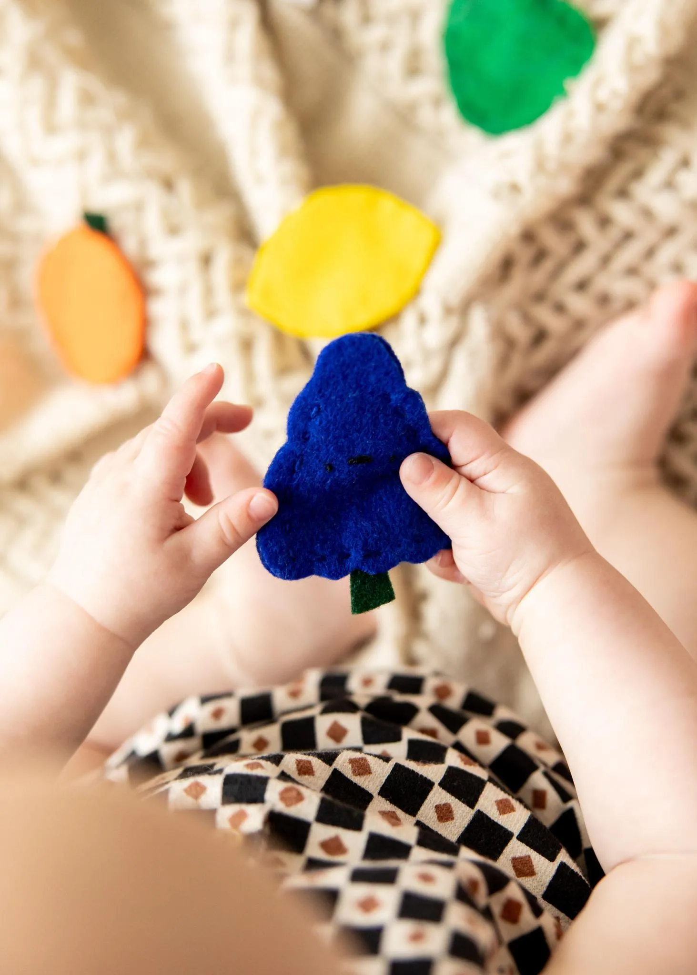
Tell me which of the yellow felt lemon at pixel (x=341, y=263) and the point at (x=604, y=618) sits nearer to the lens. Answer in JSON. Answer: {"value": "point at (x=604, y=618)"}
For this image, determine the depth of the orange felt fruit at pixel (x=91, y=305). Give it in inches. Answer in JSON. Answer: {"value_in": 19.8}
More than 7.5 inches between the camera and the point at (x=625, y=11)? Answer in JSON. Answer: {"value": true}
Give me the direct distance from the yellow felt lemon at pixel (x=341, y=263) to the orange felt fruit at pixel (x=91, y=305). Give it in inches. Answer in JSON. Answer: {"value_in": 4.4}
